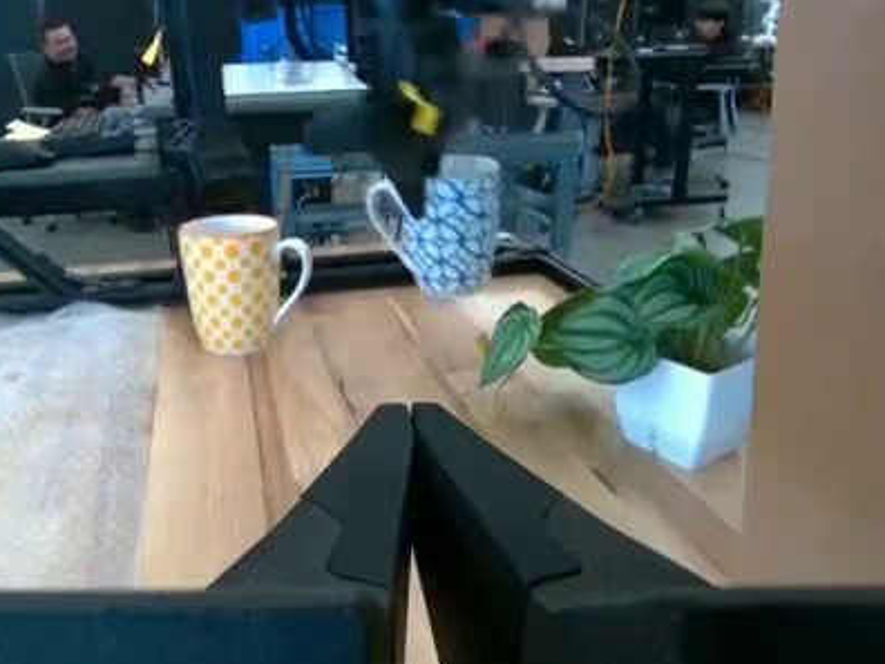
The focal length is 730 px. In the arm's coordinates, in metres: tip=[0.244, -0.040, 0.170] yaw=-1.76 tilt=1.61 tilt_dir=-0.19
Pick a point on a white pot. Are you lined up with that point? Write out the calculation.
White pot: pixel (684, 410)
Going straight down, the gripper lands: below the image
Offset right in the image ≈ 0.176 m
Offset up in the image ≈ 0.280 m
Image right, in the arm's axes = (cos(yaw), sin(yaw)) = (cos(-1.76), sin(-1.76)) = (-0.188, -0.982)
Image up, in the arm's axes = (-sin(yaw), cos(yaw)) = (0.982, -0.188)
Move = offset right * image right + offset up * image up = 0.176 * (-0.188, -0.982) + 0.280 * (0.982, -0.188) = (0.242, -0.225) m
New position = tip + move = (0.244, -0.040) + (0.242, -0.225) = (0.486, -0.265) m
Distance to move = sqrt(0.242^2 + (-0.225)^2) = 0.330 m
Lined up (within 0.02 m)? 0.330 >= 0.02, so no
